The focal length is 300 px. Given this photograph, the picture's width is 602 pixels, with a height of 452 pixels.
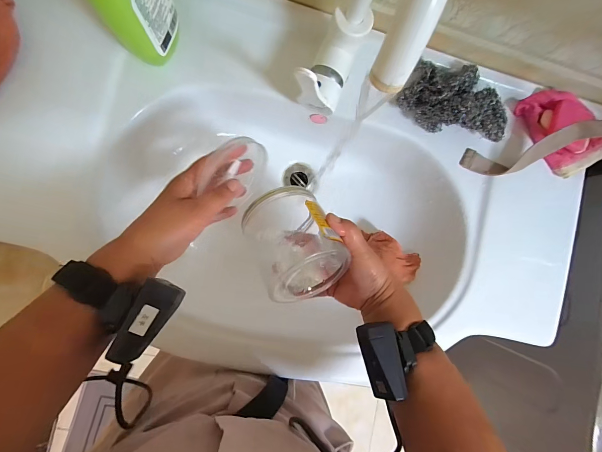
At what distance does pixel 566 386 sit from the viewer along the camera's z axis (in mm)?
534

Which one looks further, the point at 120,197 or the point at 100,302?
the point at 120,197

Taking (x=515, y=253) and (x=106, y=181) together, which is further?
(x=515, y=253)

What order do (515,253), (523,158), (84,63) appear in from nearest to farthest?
1. (84,63)
2. (523,158)
3. (515,253)

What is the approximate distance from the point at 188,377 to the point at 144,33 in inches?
16.85

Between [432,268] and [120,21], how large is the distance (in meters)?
0.532

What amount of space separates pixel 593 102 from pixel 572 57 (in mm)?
140

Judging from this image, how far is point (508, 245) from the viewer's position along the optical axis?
520 millimetres

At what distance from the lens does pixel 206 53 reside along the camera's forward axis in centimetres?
42.3

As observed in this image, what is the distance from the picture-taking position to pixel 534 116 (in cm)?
47.8

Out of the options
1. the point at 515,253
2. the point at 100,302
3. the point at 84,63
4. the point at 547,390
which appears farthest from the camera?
the point at 547,390

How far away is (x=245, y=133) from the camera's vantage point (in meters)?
0.486

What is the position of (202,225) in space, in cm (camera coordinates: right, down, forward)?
(-10.0, 0.0, 31.0)

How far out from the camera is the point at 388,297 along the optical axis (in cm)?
33.7

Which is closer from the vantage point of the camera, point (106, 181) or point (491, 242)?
point (106, 181)

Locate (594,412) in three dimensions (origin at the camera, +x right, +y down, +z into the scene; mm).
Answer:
(468, 298, 483)

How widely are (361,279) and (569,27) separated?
40.1cm

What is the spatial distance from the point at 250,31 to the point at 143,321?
40.0 centimetres

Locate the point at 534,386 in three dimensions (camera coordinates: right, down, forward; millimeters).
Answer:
(464, 318, 601)

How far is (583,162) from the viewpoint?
0.488 meters

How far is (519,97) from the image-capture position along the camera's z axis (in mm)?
487

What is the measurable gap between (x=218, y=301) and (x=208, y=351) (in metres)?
0.068

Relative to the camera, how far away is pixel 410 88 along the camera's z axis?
17.30 inches
